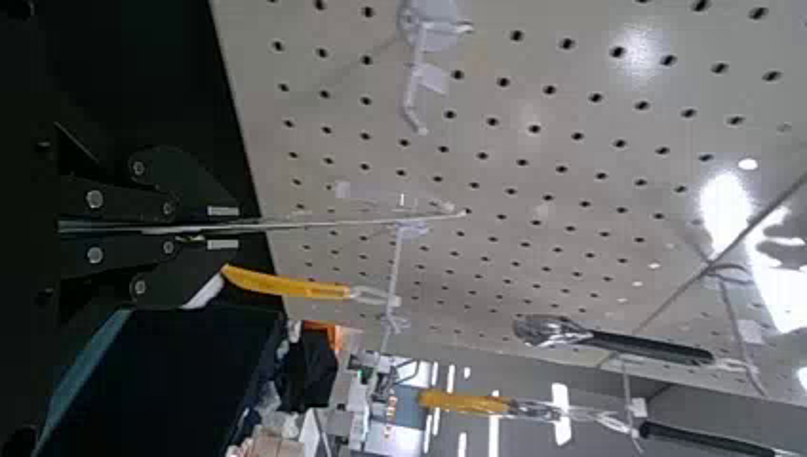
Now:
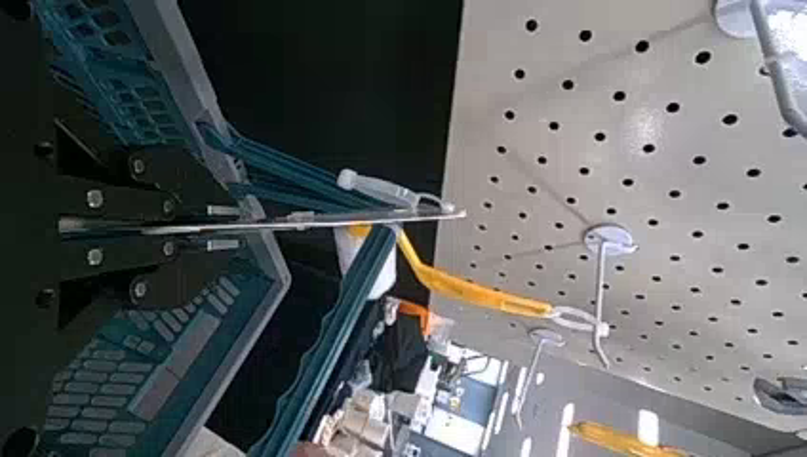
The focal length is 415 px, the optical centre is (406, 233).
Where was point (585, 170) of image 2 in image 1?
[365, 166]
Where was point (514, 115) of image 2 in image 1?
[292, 123]
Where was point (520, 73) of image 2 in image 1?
[283, 87]
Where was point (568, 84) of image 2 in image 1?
[324, 94]
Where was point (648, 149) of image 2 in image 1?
[404, 143]
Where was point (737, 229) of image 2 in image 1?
[491, 203]
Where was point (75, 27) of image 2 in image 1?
out of view
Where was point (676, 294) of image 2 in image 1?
[473, 264]
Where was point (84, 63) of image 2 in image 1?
out of view
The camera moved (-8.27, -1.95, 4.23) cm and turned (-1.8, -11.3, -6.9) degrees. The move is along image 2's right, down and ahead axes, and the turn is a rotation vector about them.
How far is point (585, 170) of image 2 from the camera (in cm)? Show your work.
In image 1: (365, 166)
Lens distortion: small
Without the rotation = (365, 166) rotated by (1.8, 11.3, 6.9) degrees = (456, 153)
Shift in x = 456 - 585 = -129 px
Pixels from centre = 456 - 406 = 50 px
Depth = (focal length * move right - pixels from centre * move ahead) / shift = (415 * (-8.27) - 50 * 4.23) / (-129) = (-3432.05 - 211.5) / (-129) = -3643.55 / (-129) = 28.2 cm
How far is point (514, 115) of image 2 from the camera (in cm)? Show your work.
In image 1: (292, 123)
Lens distortion: small
Without the rotation = (292, 123) rotated by (1.8, 11.3, 6.9) degrees = (390, 105)
Shift in x = 390 - 514 = -124 px
Pixels from centre = 390 - 406 = -16 px
Depth = (focal length * move right - pixels from centre * move ahead) / shift = (415 * (-8.27) - (-16) * 4.23) / (-124) = (-3432.05 - (-67.68)) / (-124) = -3364.37 / (-124) = 27.1 cm
